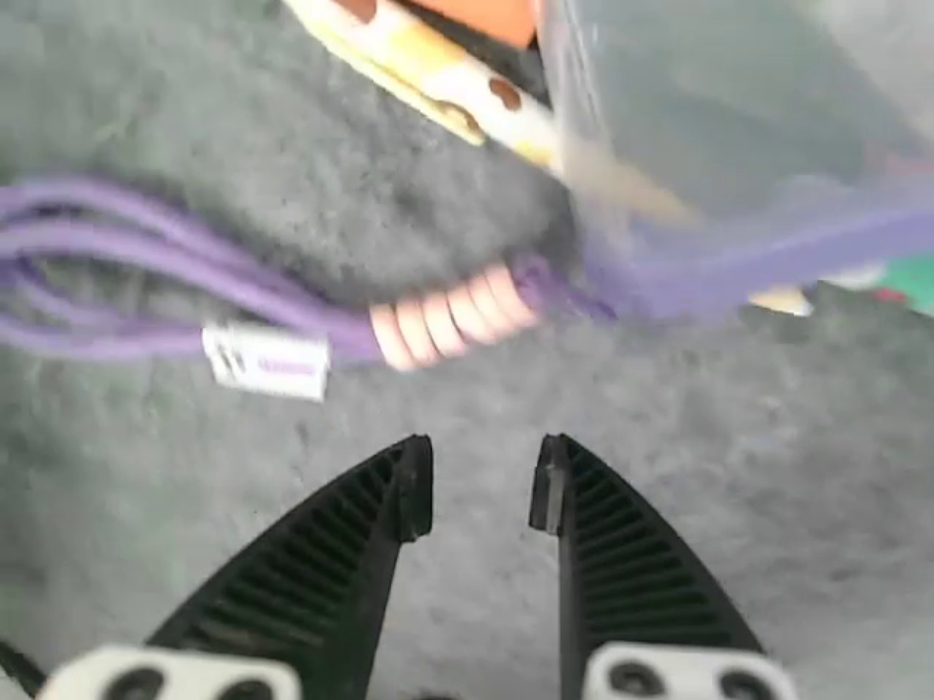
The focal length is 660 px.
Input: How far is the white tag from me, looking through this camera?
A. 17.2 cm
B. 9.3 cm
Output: A
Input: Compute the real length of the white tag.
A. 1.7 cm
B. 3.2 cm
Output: B
